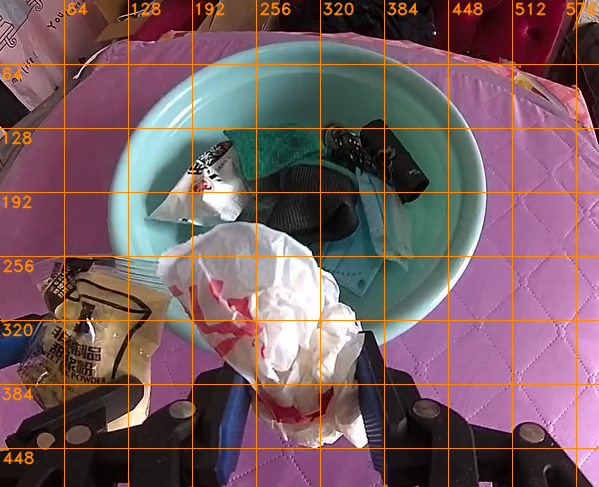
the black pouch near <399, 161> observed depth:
273 mm
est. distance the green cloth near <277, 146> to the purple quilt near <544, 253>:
257 mm
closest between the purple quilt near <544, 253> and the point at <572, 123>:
the purple quilt near <544, 253>
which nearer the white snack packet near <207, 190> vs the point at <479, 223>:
the point at <479, 223>
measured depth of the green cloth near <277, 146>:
260 mm
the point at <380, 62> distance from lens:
271 mm
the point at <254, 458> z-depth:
242 mm
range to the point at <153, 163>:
273 mm
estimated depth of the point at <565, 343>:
238 mm
